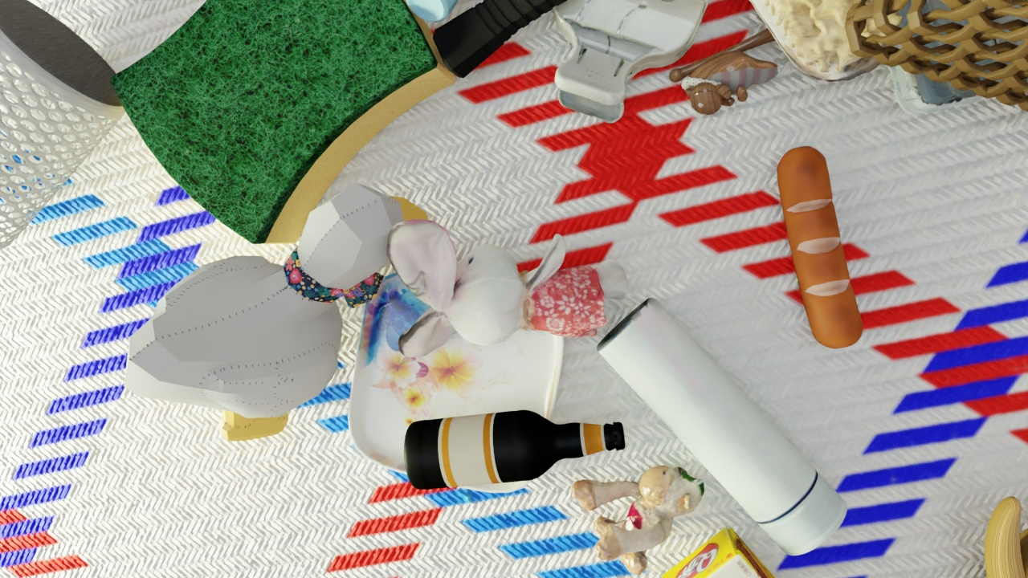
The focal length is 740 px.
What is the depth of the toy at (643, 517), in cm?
61.7
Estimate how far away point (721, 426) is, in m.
0.572
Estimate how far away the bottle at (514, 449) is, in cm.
62.2
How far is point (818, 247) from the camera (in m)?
0.574
